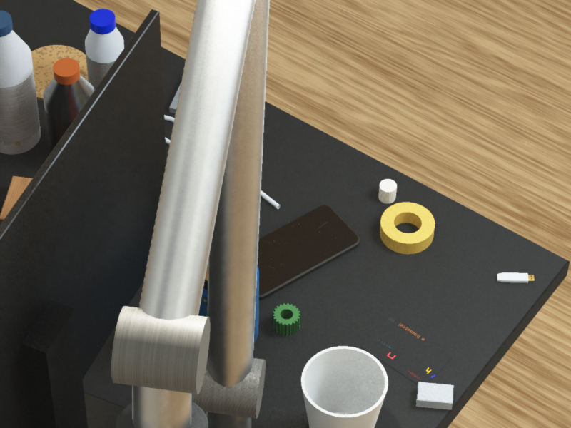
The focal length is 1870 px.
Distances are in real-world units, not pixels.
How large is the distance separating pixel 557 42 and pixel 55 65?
161.4 centimetres

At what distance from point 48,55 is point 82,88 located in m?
0.214

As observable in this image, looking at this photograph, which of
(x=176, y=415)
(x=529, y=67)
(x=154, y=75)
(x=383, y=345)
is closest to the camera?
(x=176, y=415)

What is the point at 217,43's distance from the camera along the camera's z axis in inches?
55.83

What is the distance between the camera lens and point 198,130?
1.402 metres

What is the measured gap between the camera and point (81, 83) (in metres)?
2.126

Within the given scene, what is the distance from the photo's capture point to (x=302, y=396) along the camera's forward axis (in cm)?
200.3

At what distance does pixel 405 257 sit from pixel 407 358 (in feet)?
0.465

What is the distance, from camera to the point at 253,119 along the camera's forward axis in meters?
1.588

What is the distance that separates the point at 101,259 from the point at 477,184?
1.552 meters

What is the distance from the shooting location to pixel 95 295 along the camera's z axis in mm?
1848

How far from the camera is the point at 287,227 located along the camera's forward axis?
2.145 m

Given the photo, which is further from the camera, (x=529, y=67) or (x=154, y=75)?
(x=529, y=67)

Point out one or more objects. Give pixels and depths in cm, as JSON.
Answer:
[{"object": "plug", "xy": [514, 277], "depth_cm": 210.7}, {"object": "cap", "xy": [387, 191], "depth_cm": 216.7}]

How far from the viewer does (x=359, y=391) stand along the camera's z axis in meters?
1.956

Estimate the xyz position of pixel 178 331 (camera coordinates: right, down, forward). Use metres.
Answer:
(-0.078, 0.085, 1.361)

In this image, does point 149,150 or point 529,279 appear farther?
point 529,279

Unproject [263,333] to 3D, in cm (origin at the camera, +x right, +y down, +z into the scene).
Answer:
(-2.4, 13.1, 205.7)
